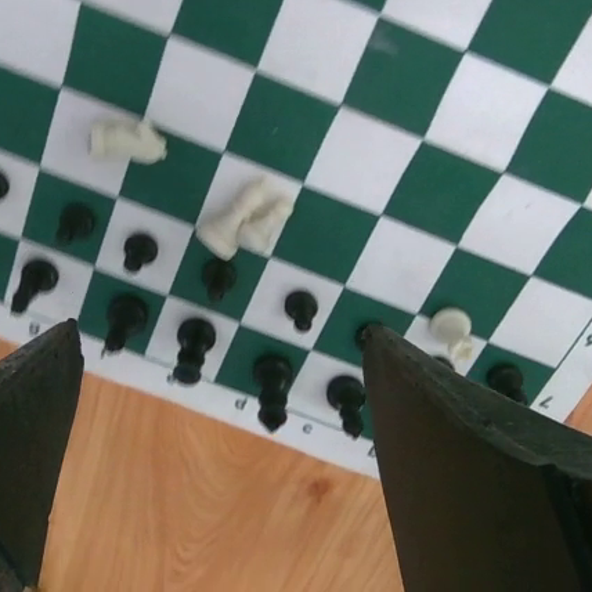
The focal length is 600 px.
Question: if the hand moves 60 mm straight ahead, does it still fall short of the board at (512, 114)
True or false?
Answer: true

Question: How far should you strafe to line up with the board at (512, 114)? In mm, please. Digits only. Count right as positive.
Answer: 116

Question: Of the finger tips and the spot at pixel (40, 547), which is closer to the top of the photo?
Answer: the finger tips

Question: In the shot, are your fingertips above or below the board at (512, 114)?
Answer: below

